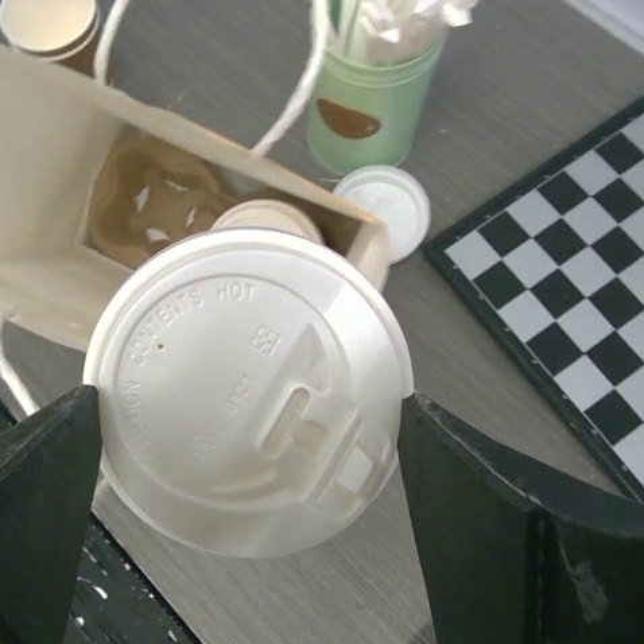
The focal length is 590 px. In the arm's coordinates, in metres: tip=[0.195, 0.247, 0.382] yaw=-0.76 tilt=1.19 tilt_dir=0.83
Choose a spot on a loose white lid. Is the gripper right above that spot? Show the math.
Loose white lid: pixel (381, 201)
Spot straight below the gripper: (250, 401)
Gap right in the image: about 0.098 m
Gap up in the image: about 0.254 m
Image right, in the arm's axes = (cos(yaw), sin(yaw)) = (cos(-0.76), sin(-0.76)) = (0.725, -0.689)
Image up, in the arm's axes = (-sin(yaw), cos(yaw)) = (0.689, 0.725)
Move = gap right * image right + gap up * image up = 0.098 * (0.725, -0.689) + 0.254 * (0.689, 0.725) = (0.246, 0.117) m
New position = tip + move = (0.195, 0.247) + (0.246, 0.117) = (0.441, 0.364) m
Distance to move = sqrt(0.246^2 + 0.117^2) = 0.272 m
Lined up (within 0.02 m)? 0.272 >= 0.02, so no
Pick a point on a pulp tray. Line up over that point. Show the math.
Pulp tray: pixel (148, 202)
Spot straight below the gripper: (250, 401)
Gap right in the image: about -0.103 m
Gap up in the image: about 0.222 m
Image right, in the arm's axes = (cos(yaw), sin(yaw)) = (cos(-0.76), sin(-0.76)) = (0.725, -0.689)
Image up, in the arm's axes = (-sin(yaw), cos(yaw)) = (0.689, 0.725)
Move = gap right * image right + gap up * image up = -0.103 * (0.725, -0.689) + 0.222 * (0.689, 0.725) = (0.078, 0.232) m
New position = tip + move = (0.195, 0.247) + (0.078, 0.232) = (0.273, 0.479) m
Distance to move = sqrt(0.078^2 + 0.232^2) = 0.245 m
Already lined up (within 0.02 m)? 0.245 >= 0.02, so no
